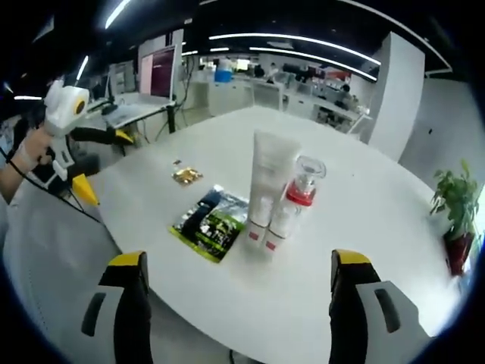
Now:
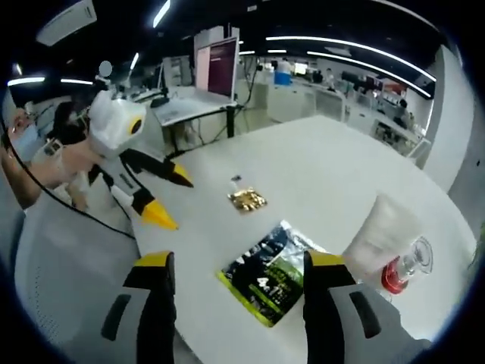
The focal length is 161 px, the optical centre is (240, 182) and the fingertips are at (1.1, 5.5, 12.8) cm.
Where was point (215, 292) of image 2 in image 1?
[169, 242]
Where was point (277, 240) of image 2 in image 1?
[212, 198]
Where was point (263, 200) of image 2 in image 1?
[199, 174]
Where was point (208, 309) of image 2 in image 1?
[166, 257]
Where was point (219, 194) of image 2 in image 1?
[163, 175]
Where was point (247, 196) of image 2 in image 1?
[186, 173]
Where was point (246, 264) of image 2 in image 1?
[190, 218]
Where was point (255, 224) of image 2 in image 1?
[194, 191]
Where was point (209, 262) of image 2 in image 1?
[160, 221]
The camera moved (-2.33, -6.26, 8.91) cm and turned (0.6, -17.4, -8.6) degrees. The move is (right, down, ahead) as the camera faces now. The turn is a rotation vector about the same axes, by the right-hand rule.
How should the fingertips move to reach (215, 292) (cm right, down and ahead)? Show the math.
In image 1: (169, 242)
Lens distortion: too large to triangulate
Depth by eye ~ 19.5 cm
Right of the camera ~ -3.6 cm
Down from the camera ~ 16.1 cm
From the fingertips = (right, down, depth) - fingertips = (-3.6, 16.1, 19.5) - (1.1, 5.5, 12.8) = (-4.7, 10.6, 6.7) cm
Between the fingers? no
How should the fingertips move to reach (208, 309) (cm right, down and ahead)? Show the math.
In image 1: (166, 257)
Lens distortion: too large to triangulate
Depth by eye ~ 17.3 cm
Right of the camera ~ -4.4 cm
Down from the camera ~ 17.9 cm
From the fingertips = (right, down, depth) - fingertips = (-4.4, 17.9, 17.3) - (1.1, 5.5, 12.8) = (-5.5, 12.4, 4.5) cm
Between the fingers? no
